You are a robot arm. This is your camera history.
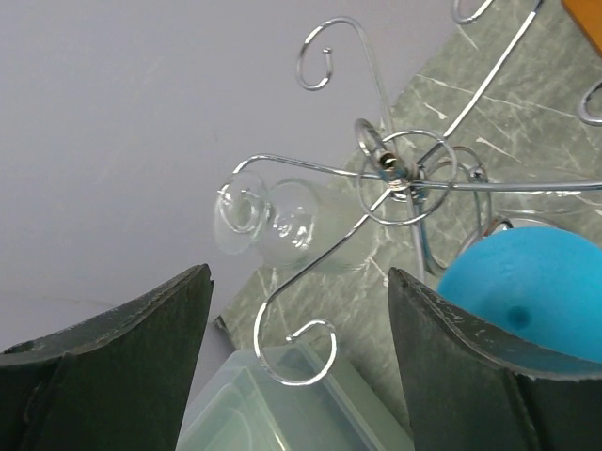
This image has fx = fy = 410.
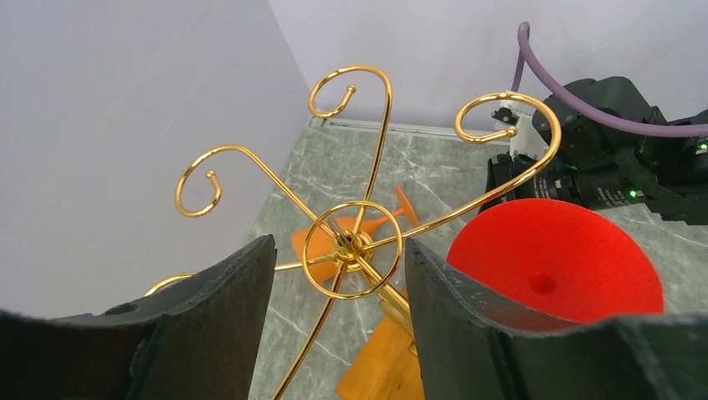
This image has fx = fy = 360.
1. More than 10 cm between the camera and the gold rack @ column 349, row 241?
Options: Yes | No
Yes
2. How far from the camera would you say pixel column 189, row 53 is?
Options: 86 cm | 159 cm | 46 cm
46 cm
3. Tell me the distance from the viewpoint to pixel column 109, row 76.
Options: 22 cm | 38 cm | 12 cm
38 cm
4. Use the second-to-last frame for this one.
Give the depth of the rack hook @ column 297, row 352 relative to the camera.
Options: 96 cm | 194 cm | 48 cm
48 cm
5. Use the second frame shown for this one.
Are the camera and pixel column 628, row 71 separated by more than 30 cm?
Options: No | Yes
Yes
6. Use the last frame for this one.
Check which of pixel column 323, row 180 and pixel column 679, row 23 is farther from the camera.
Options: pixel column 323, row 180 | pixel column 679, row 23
pixel column 323, row 180
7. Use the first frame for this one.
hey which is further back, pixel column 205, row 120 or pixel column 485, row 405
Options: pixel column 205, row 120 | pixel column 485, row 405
pixel column 205, row 120
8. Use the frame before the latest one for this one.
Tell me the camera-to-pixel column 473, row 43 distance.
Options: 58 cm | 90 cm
58 cm
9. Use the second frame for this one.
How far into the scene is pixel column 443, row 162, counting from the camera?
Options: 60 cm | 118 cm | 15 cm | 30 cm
60 cm
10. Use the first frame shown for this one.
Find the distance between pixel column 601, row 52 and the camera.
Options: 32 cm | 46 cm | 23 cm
46 cm
